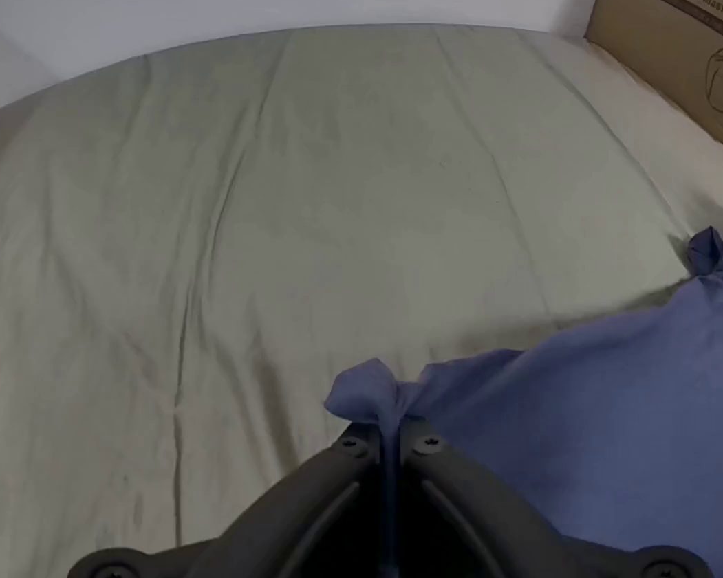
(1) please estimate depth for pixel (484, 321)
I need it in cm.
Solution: The depth is 27.4 centimetres.
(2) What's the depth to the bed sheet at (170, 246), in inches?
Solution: About 12.3 inches from the camera.
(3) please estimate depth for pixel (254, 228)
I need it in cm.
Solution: That's 32.4 centimetres.
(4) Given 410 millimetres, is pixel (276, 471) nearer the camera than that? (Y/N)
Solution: Y
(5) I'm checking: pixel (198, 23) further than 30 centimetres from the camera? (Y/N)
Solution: Y
